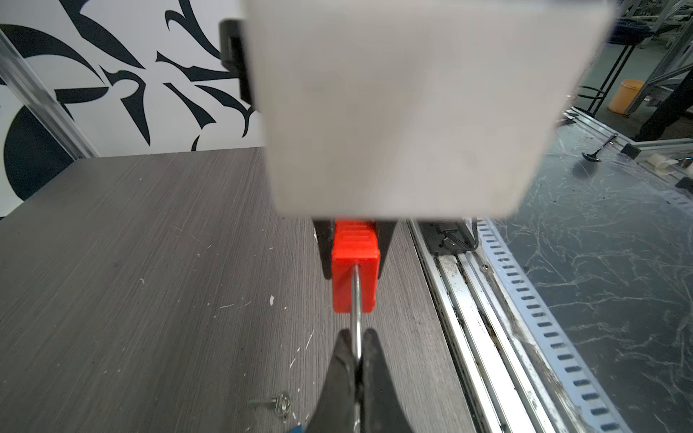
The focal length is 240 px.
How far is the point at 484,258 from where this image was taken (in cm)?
35.4

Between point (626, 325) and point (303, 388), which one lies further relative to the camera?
point (626, 325)

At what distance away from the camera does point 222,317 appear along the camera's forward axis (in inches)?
11.91

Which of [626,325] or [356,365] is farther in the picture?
[626,325]

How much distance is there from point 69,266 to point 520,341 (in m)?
0.620

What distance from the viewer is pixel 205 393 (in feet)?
0.815

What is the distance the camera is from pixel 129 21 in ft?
1.520

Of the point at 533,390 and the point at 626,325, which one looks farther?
the point at 626,325

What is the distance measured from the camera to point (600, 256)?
1.157ft

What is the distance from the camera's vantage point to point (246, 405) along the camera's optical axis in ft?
0.792

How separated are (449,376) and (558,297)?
0.589 feet

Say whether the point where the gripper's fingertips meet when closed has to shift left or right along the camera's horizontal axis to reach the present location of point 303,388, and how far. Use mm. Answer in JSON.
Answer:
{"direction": "left", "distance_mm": 54}

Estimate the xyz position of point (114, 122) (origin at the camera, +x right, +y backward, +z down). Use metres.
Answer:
(-0.575, -0.575, -0.187)

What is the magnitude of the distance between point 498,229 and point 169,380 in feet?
1.544

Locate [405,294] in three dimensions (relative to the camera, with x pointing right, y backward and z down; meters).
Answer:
(0.067, -0.322, 0.109)

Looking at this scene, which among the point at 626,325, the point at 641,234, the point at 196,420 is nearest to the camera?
the point at 196,420

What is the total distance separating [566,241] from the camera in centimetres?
37.3

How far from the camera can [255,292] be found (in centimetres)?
32.6

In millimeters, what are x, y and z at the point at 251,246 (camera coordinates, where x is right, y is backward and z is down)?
(-164, -378, 59)

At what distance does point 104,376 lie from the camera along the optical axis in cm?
26.1

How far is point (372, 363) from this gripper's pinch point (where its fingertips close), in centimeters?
2.2

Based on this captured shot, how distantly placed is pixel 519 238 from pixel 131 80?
2.677ft

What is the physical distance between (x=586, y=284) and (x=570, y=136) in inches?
16.97

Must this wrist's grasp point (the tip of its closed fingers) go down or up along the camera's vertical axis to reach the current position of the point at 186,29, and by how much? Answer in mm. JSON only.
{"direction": "up", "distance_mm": 381}

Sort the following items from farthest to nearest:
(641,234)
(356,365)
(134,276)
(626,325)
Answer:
(641,234) > (134,276) > (626,325) > (356,365)

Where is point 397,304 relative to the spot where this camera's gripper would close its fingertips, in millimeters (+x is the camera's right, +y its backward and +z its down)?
(55, -219, 67)

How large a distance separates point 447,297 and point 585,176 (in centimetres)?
40.7
